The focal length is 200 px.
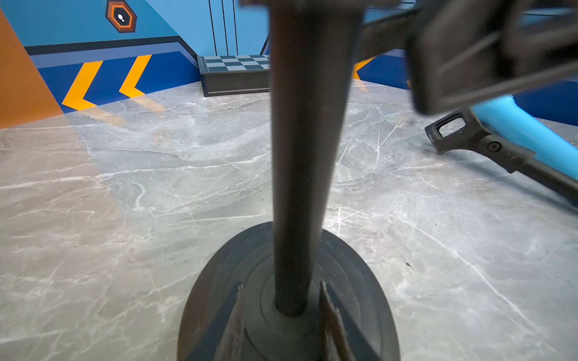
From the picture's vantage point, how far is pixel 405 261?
0.15 m

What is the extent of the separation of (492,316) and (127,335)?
0.686 ft

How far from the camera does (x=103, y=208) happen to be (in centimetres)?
17.1

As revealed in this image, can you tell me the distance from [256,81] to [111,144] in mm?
261

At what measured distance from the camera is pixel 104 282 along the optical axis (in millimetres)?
126

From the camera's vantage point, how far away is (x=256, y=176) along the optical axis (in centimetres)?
21.1

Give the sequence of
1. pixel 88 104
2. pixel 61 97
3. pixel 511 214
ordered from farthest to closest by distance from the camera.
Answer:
1. pixel 88 104
2. pixel 61 97
3. pixel 511 214

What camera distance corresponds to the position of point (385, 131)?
30.3 cm

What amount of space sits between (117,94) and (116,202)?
31.1 cm

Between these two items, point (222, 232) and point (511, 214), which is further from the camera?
point (511, 214)

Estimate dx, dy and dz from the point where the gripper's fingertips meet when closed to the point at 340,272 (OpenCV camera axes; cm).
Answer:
(3.2, -0.1, 1.6)

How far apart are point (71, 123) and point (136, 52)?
0.18 m

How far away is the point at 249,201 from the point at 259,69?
0.31m

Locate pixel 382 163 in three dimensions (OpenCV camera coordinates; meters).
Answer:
(0.118, -0.015, 0.240)

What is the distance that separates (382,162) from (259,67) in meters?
0.31

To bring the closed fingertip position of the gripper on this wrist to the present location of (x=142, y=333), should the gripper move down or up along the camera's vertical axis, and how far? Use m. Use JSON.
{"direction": "down", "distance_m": 0.028}

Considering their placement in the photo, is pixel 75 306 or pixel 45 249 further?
pixel 45 249

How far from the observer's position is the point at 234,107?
13.73 inches

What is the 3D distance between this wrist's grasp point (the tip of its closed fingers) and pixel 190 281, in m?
0.07

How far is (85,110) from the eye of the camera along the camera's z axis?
0.32 m

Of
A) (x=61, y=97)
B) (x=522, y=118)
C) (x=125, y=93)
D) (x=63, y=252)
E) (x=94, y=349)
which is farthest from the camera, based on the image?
(x=125, y=93)

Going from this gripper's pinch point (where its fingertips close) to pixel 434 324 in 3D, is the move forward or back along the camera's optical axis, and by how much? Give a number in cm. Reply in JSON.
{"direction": "forward", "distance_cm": 2.2}

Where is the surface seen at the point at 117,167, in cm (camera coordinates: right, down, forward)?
(-17.4, -1.0, 21.3)

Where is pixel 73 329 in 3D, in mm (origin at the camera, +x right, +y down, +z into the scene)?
(-112, 77, 108)

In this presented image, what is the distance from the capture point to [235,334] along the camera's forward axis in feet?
0.21

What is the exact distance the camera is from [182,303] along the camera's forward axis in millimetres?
119

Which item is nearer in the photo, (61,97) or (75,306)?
(75,306)
